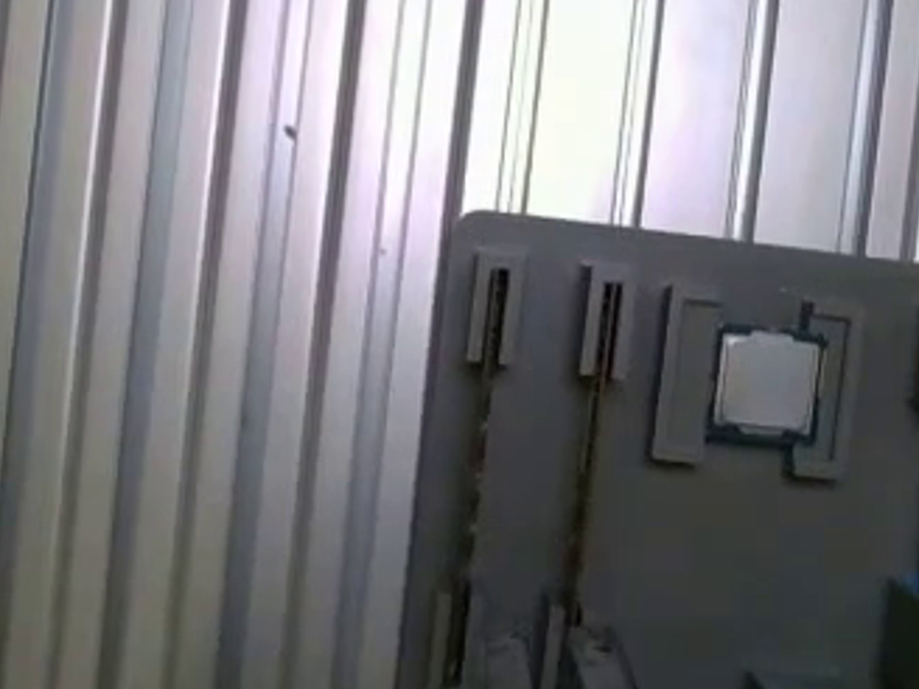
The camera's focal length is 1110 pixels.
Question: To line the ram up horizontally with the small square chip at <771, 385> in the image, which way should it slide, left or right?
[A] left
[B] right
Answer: B

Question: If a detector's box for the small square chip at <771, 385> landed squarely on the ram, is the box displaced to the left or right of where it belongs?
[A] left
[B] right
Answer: A

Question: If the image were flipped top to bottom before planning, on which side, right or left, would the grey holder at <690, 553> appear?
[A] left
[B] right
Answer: B

